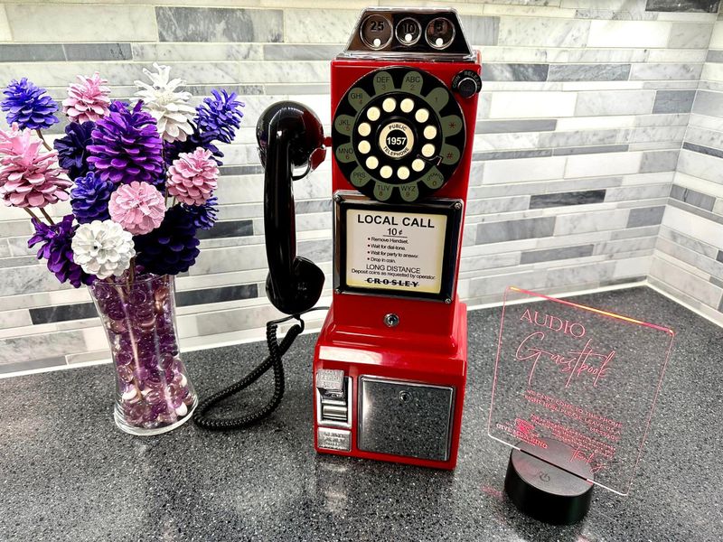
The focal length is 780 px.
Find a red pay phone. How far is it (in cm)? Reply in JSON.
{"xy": [381, 239], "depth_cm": 78.7}
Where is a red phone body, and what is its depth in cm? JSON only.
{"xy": [404, 350], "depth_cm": 83.0}
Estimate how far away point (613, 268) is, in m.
1.248
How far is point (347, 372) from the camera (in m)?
0.828
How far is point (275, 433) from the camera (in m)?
0.910
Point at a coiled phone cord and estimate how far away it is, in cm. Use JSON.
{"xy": [253, 378], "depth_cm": 96.4}
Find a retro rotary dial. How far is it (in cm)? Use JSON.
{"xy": [398, 134], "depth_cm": 73.1}
